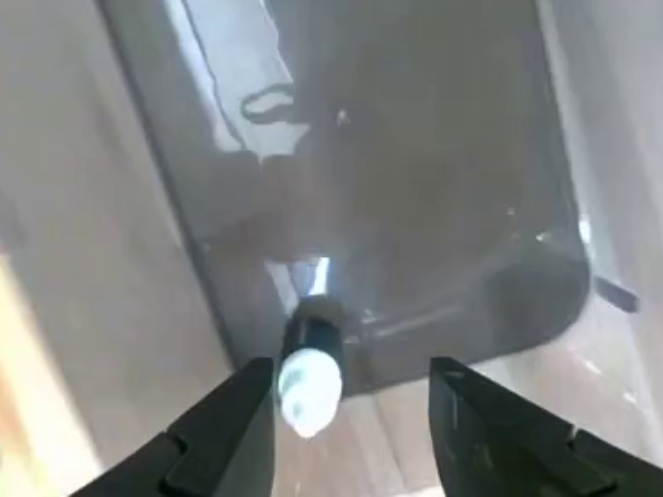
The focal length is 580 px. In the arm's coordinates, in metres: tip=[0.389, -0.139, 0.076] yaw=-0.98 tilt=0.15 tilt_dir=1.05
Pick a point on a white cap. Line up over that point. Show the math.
White cap: pixel (311, 369)
Spot straight below the gripper: (351, 280)
Error right in the image ≈ -0.011 m
Error up in the image ≈ -0.013 m
Image right, in the arm's axes = (cos(yaw), sin(yaw)) = (cos(-0.98), sin(-0.98)) = (0.557, -0.830)
Image up, in the arm's axes = (-sin(yaw), cos(yaw)) = (0.830, 0.557)
Move = error right × image right + error up × image up = -0.011 × (0.557, -0.830) + (-0.013) × (0.830, 0.557) = (-0.017, 0.002) m
Target = tip + move = (0.389, -0.139) + (-0.017, 0.002) = (0.372, -0.137) m
Length of the move = √((-0.017)² + 0.002²) = 0.017 m
Lined up to begin with (within 0.02 m)? 0.017 < 0.02, so yes
